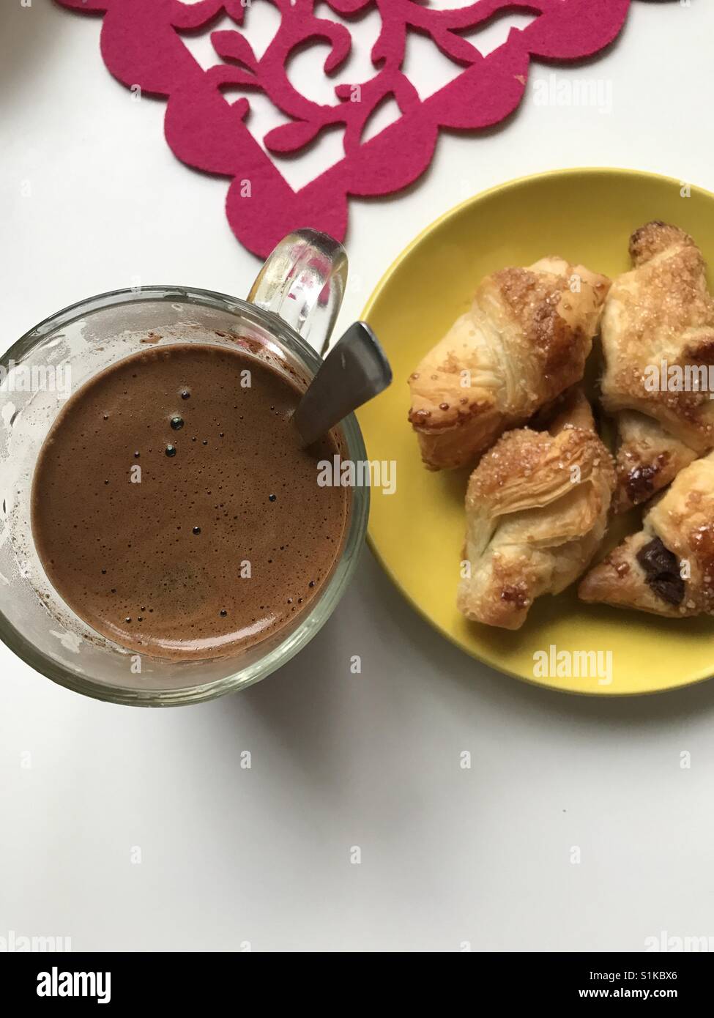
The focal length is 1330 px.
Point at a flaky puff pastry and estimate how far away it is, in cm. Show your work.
Pixel: (534, 515)
Endpoints: (482, 621), (586, 401)
Size in the image = sqrt((586 - 482)^2 + (621 - 401)^2) = 243 px
True size: about 6.0 cm
Depth = focal length * true size / size in the image = 1330 * 6.0 / 243 = 32.8 cm
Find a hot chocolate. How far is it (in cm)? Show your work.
Pixel: (185, 503)
Endpoints: (124, 359), (247, 647)
Size in the image = sqrt((247 - 124)^2 + (647 - 359)^2) = 313 px
True size: about 7.3 cm
Depth = focal length * true size / size in the image = 1330 * 7.3 / 313 = 31.0 cm
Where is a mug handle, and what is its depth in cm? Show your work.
Pixel: (304, 284)
Endpoints: (304, 230), (314, 349)
Size in the image = sqrt((314 - 304)^2 + (349 - 230)^2) = 119 px
True size: about 2.9 cm
Depth = focal length * true size / size in the image = 1330 * 2.9 / 119 = 32.4 cm
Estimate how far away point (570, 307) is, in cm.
32.5
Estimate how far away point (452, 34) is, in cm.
35.5
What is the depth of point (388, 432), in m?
0.343
